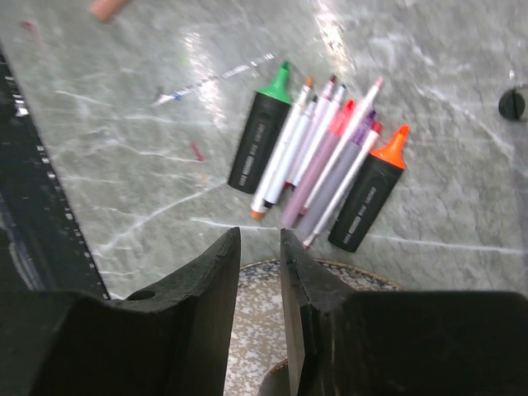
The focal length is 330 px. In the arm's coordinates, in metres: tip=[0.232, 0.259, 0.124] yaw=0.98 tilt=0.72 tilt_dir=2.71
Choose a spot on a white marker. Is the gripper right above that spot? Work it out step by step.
White marker: pixel (275, 187)
Going straight down, the gripper lands at: (283, 196)
Error right in the image ≈ -0.004 m
Error up in the image ≈ 0.009 m
Image right, in the arm's axes = (cos(yaw), sin(yaw)) = (cos(0.98), sin(0.98)) = (0.557, 0.830)
Image up, in the arm's axes = (-sin(yaw), cos(yaw)) = (-0.830, 0.557)
Move = error right × image right + error up × image up = -0.004 × (0.557, 0.830) + 0.009 × (-0.830, 0.557) = (-0.010, 0.002) m
Goal = tip + move = (0.232, 0.259) + (-0.010, 0.002) = (0.222, 0.261) m
Distance to move = √((-0.010)² + 0.002²) = 0.010 m
Lined up (within 0.02 m)? 0.010 < 0.02, so yes
